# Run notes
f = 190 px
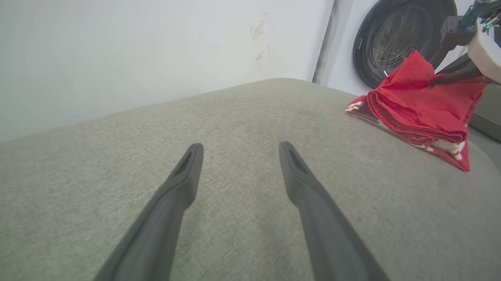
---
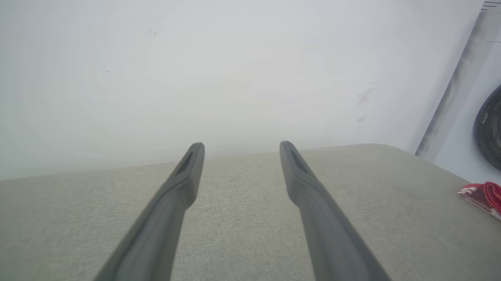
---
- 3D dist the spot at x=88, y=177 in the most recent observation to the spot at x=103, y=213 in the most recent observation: 12.2 cm
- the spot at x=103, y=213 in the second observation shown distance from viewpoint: 25.2 cm
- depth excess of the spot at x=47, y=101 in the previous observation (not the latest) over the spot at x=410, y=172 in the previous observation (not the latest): 12.1 cm
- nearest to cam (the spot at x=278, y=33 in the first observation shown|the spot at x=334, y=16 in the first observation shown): The spot at x=278, y=33 in the first observation shown
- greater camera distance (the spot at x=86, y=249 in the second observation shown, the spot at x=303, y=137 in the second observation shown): The spot at x=303, y=137 in the second observation shown
